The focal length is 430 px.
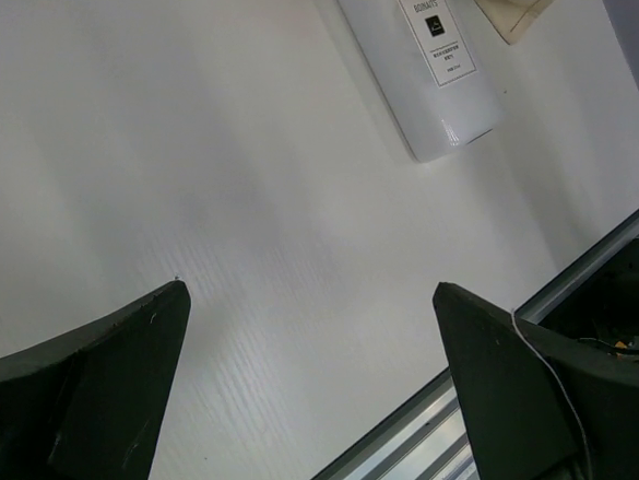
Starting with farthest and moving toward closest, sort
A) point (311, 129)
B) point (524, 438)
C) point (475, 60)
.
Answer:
point (475, 60), point (311, 129), point (524, 438)

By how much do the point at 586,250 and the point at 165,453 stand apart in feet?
1.436

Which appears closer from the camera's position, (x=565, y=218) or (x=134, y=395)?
(x=134, y=395)

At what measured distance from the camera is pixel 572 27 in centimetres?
49.1

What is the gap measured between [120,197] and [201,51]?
114 mm

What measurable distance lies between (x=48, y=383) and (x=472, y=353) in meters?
0.101

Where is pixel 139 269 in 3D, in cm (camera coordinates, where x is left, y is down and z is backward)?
(10.7, 1.8, -25.2)

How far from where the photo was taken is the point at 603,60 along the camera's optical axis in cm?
51.1

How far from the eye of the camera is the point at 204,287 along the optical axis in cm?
26.8

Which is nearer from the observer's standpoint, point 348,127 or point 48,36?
point 48,36

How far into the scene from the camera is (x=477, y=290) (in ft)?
1.215

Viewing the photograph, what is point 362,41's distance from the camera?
0.345 meters

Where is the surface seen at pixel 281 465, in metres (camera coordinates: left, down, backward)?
(0.025, 0.146, -0.274)

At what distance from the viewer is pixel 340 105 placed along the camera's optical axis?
0.332 m

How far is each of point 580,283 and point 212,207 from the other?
37.2 centimetres

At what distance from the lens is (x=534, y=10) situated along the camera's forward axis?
41.5cm

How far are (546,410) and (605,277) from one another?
1.440 feet

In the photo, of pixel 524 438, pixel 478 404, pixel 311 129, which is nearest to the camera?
pixel 524 438

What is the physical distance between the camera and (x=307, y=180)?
1.017 ft

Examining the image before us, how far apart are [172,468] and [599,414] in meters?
0.246

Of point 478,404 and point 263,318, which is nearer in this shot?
point 478,404

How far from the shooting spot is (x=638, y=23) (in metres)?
0.555

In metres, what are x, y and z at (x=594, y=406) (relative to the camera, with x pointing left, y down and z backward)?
(-0.044, 0.026, -0.067)
